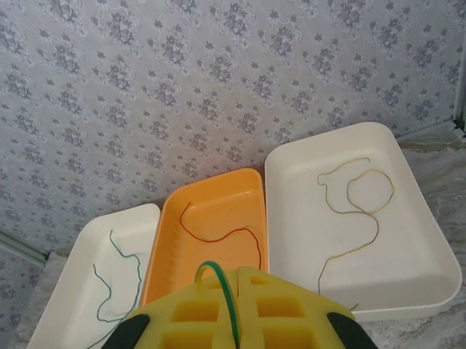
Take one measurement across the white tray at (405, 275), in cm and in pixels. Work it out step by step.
True size ≈ 25.7 cm
Edge pixels: (270, 254), (429, 209)
Size in the image = √((429 - 270)² + (254 - 209)²) = 165 px
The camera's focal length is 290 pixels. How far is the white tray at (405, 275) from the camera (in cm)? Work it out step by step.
Distance from the camera = focal length × true size / size in the image = 290 × 25.7 / 165 = 45.2 cm
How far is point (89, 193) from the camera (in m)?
0.722
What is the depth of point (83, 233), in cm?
73.6
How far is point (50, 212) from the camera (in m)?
0.768
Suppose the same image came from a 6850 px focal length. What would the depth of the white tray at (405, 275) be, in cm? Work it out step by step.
Distance from the camera = focal length × true size / size in the image = 6850 × 25.7 / 165 = 1066.9 cm
